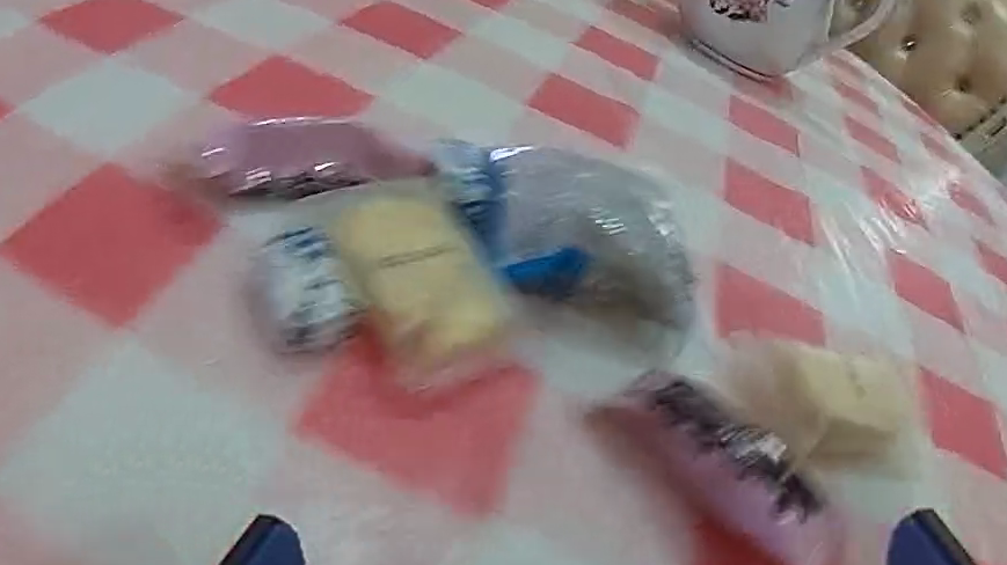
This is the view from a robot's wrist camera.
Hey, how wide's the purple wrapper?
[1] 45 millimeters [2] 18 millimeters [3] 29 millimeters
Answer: 3
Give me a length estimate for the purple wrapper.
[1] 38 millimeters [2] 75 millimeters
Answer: 2
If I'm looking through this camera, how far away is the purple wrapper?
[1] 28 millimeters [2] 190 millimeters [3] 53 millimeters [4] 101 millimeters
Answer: 2
